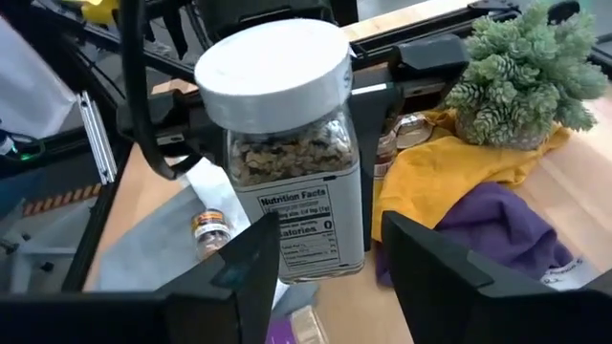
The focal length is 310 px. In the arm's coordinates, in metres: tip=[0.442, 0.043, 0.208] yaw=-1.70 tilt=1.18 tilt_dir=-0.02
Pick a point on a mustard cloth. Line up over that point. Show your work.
Mustard cloth: at (449, 172)
Going straight down, the gripper lands: below the image
Gap right in the image ≈ 0.102 m
Gap up in the image ≈ 0.157 m
Image right, in the arm's axes = (cos(yaw), sin(yaw)) = (cos(-1.70), sin(-1.70)) = (-0.129, -0.992)
Image up, in the arm's axes = (-sin(yaw), cos(yaw)) = (0.992, -0.129)
Move = gap right × image right + gap up × image up = 0.102 × (-0.129, -0.992) + 0.157 × (0.992, -0.129) = (0.143, -0.121) m
New position = tip + move = (0.442, 0.043) + (0.143, -0.121) = (0.585, -0.078) m
Distance to move = √(0.143² + (-0.121)²) = 0.187 m
Lined up already (within 0.02 m)? 0.187 ≥ 0.02, so no
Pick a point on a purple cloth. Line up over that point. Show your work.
Purple cloth: at (488, 229)
Going straight down, the gripper lands: below the image
Gap right in the image ≈ 0.115 m
Gap up in the image ≈ 0.095 m
Image right, in the arm's axes = (cos(yaw), sin(yaw)) = (cos(-1.70), sin(-1.70)) = (-0.129, -0.992)
Image up, in the arm's axes = (-sin(yaw), cos(yaw)) = (0.992, -0.129)
Move = gap right × image right + gap up × image up = 0.115 × (-0.129, -0.992) + 0.095 × (0.992, -0.129) = (0.079, -0.126) m
New position = tip + move = (0.442, 0.043) + (0.079, -0.126) = (0.521, -0.083) m
Distance to move = √(0.079² + (-0.126)²) = 0.149 m
Lined up already (within 0.02 m)? 0.149 ≥ 0.02, so no
